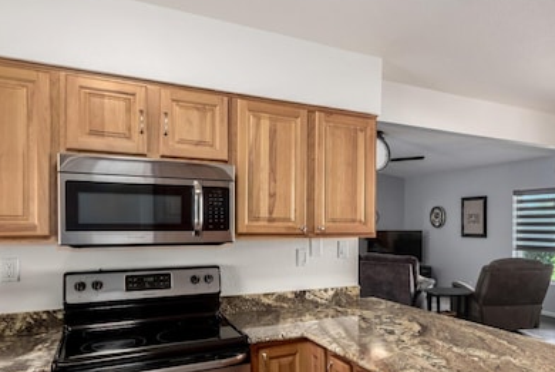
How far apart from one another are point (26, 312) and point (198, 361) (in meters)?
0.94

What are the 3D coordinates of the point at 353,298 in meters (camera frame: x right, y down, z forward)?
(0.52, 0.76, 2.92)

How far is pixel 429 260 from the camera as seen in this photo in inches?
314

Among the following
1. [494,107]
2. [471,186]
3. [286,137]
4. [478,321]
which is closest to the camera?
[286,137]

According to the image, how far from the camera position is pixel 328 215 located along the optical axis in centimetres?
260

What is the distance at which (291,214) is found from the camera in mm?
2522

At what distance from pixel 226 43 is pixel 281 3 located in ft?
1.35

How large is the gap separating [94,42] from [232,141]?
0.78 meters

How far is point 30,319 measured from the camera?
2.29m

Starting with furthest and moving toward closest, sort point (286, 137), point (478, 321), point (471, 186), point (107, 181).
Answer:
point (471, 186)
point (478, 321)
point (286, 137)
point (107, 181)

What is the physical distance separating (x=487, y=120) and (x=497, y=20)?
64.5 inches

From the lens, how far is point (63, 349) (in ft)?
6.37

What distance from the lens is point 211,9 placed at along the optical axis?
95.7 inches

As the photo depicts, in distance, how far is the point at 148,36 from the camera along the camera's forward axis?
242cm

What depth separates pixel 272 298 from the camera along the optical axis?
9.02 ft

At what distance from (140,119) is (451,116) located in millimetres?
2458

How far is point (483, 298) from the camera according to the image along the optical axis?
4585 millimetres

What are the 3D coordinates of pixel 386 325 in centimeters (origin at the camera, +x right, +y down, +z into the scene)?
(56, 72, 219)

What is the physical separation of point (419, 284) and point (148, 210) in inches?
159

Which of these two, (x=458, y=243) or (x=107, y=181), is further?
(x=458, y=243)

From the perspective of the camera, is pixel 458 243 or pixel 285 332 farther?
pixel 458 243

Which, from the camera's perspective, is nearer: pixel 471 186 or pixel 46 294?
pixel 46 294

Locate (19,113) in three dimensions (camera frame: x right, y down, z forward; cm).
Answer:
(-109, -30, 212)
